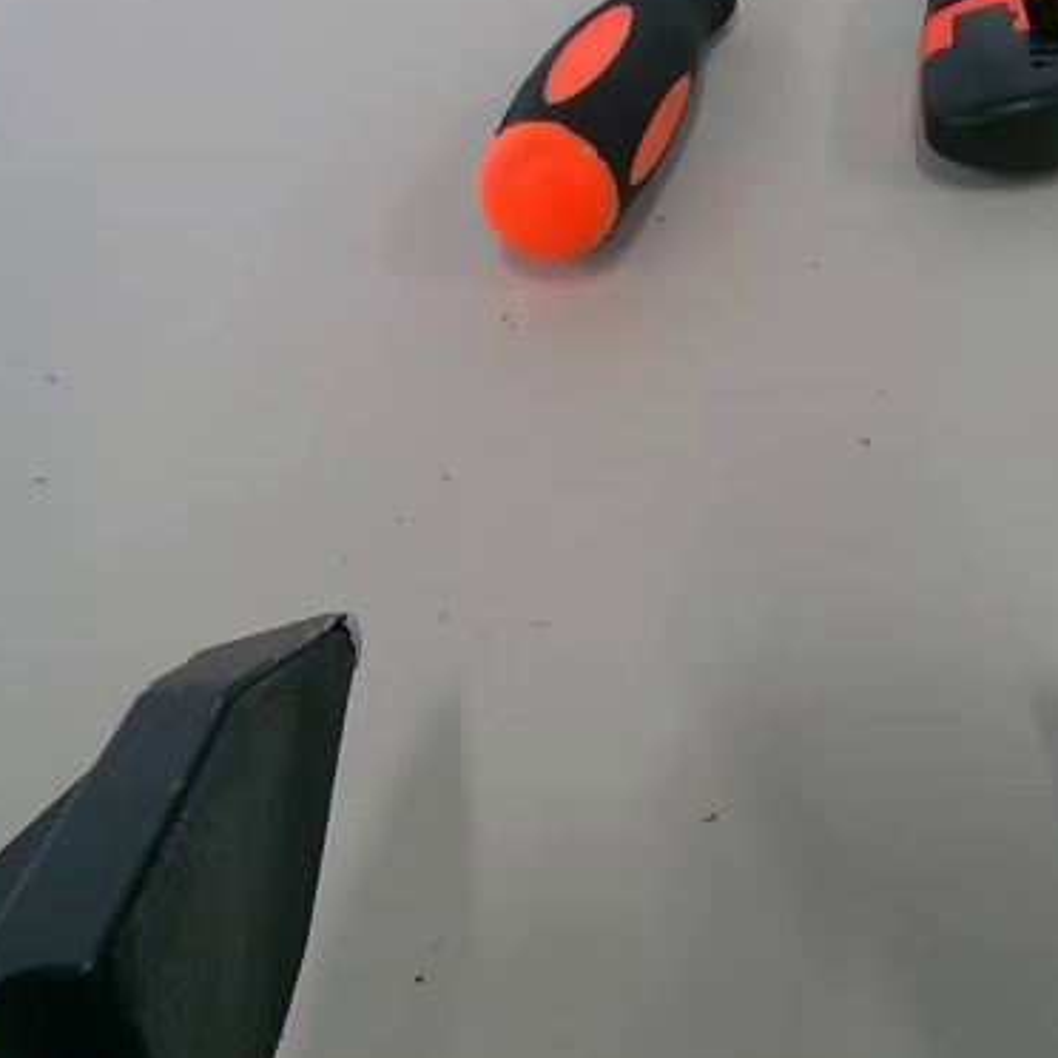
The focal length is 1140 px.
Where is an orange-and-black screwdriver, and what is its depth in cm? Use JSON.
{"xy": [590, 126], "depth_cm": 17.7}
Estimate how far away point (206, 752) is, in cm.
7.0
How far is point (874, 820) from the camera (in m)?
0.128
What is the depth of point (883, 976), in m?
0.118
